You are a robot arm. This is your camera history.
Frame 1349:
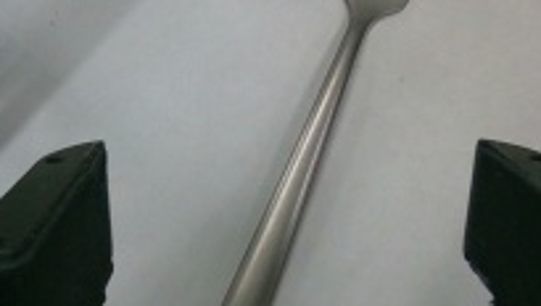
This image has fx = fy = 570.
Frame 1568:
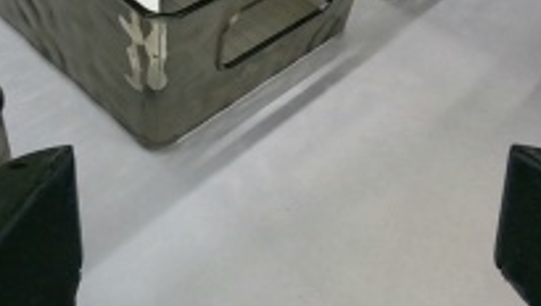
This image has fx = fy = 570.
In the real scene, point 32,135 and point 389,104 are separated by 7 inches, point to point.
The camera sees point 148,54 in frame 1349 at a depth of 6 inches.
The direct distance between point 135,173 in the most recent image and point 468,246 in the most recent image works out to 6 inches.
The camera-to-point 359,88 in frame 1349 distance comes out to 7 inches.
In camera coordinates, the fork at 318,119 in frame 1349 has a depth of 6 inches.
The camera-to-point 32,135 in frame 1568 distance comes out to 10 inches.
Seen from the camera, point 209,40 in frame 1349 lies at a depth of 7 inches.
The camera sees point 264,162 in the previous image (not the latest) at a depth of 6 inches.
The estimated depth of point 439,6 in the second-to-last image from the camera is 7 inches.
